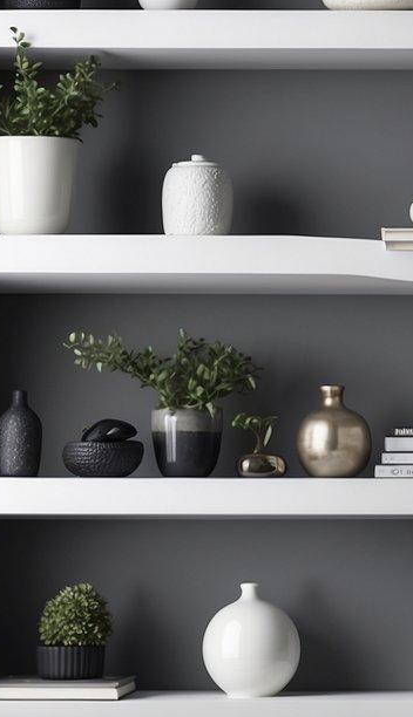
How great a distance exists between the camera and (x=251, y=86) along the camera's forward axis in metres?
3.21

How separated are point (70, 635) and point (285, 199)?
930mm

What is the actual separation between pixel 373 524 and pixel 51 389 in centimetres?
69

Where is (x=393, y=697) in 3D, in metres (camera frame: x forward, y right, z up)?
(3.03, 0.35, -0.63)

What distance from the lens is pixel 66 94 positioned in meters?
2.97

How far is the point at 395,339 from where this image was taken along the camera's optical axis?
3.19m

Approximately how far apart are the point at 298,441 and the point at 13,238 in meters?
0.65

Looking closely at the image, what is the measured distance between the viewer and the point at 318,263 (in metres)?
2.91

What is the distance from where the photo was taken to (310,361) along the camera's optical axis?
319cm

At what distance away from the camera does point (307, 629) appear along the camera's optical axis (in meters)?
3.19

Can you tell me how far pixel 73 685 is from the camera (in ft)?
9.79

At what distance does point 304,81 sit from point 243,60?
0.19m

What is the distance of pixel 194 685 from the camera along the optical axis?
10.5ft

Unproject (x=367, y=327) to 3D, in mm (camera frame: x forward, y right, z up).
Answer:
(3192, 318, 61)

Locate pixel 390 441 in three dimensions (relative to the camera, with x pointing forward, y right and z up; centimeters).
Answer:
(298, 34, -15)

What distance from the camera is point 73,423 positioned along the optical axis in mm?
3238

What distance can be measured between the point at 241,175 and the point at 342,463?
0.62 meters

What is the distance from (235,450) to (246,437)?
34mm
